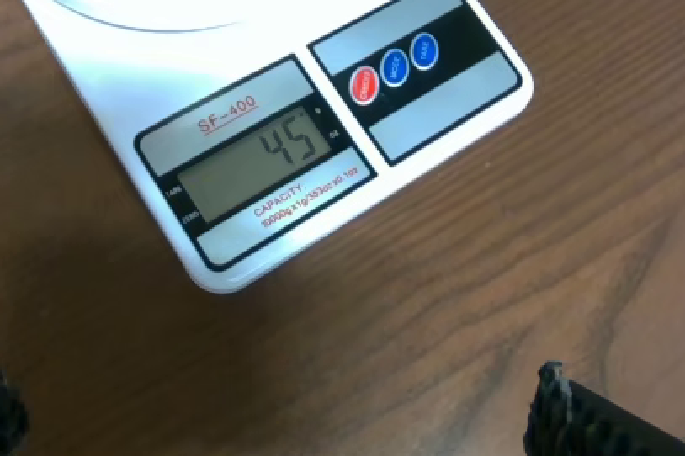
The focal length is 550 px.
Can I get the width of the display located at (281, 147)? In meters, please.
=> About 0.02 meters
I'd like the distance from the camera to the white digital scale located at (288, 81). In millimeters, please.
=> About 197 millimeters
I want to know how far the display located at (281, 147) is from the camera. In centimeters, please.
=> About 19 centimeters
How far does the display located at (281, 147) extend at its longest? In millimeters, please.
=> About 51 millimeters
